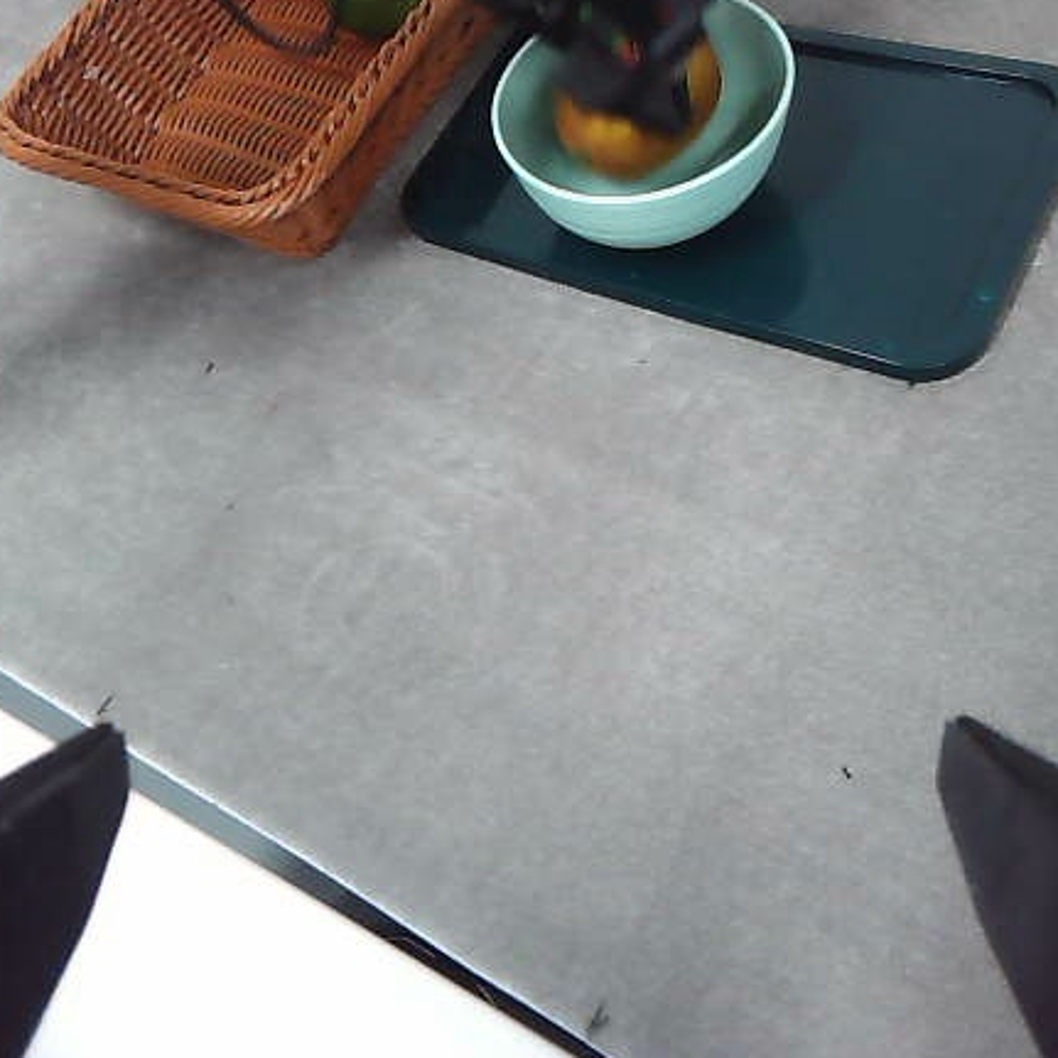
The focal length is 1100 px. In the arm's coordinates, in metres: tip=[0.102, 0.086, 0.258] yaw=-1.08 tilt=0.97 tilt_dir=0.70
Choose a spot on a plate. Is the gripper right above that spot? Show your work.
Plate: at (882, 209)
Spot straight below the gripper: (770, 1033)
Offset right in the picture: about 0.078 m
Offset up in the picture: about 0.299 m
Picture right, in the arm's axes = (cos(yaw), sin(yaw)) = (cos(-1.08), sin(-1.08)) = (0.471, -0.882)
Picture up, in the arm's axes = (-sin(yaw), cos(yaw)) = (0.882, 0.471)
Move = offset right * picture right + offset up * picture up = 0.078 * (0.471, -0.882) + 0.299 * (0.882, 0.471) = (0.300, 0.072) m
Goal = tip + move = (0.102, 0.086) + (0.300, 0.072) = (0.402, 0.158) m
Length of the move = sqrt(0.300^2 + 0.072^2) = 0.309 m
Lined up (within 0.02 m)? 0.309 >= 0.02, so no
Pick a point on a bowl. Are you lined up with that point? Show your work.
Bowl: at (673, 204)
Spot straight below the gripper: (770, 1033)
Offset right in the picture: about 0.000 m
Offset up in the picture: about 0.272 m
Picture right, in the arm's axes = (cos(yaw), sin(yaw)) = (cos(-1.08), sin(-1.08)) = (0.471, -0.882)
Picture up, in the arm's axes = (-sin(yaw), cos(yaw)) = (0.882, 0.471)
Move = offset right * picture right + offset up * picture up = 0.000 * (0.471, -0.882) + 0.272 * (0.882, 0.471) = (0.240, 0.128) m
Goal = tip + move = (0.102, 0.086) + (0.240, 0.128) = (0.342, 0.214) m
Length of the move = sqrt(0.240^2 + 0.128^2) = 0.272 m
Lined up (within 0.02 m)? 0.272 >= 0.02, so no
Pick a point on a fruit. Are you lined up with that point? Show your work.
Fruit: at (624, 141)
Spot straight below the gripper: (770, 1033)
Offset right in the picture: about -0.016 m
Offset up in the picture: about 0.309 m
Picture right, in the arm's axes = (cos(yaw), sin(yaw)) = (cos(-1.08), sin(-1.08)) = (0.471, -0.882)
Picture up, in the arm's axes = (-sin(yaw), cos(yaw)) = (0.882, 0.471)
Move = offset right * picture right + offset up * picture up = -0.016 * (0.471, -0.882) + 0.309 * (0.882, 0.471) = (0.265, 0.160) m
Goal = tip + move = (0.102, 0.086) + (0.265, 0.160) = (0.367, 0.246) m
Length of the move = sqrt(0.265^2 + 0.160^2) = 0.310 m
Lined up (within 0.02 m)? 0.310 >= 0.02, so no
